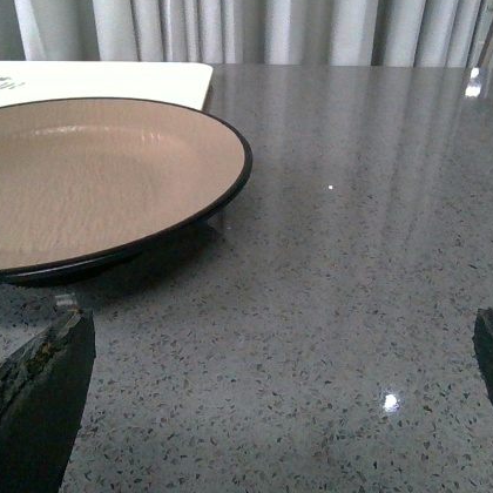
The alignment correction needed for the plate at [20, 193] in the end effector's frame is 14 centimeters left and 6 centimeters down.
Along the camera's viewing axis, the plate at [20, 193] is 29 centimeters out.
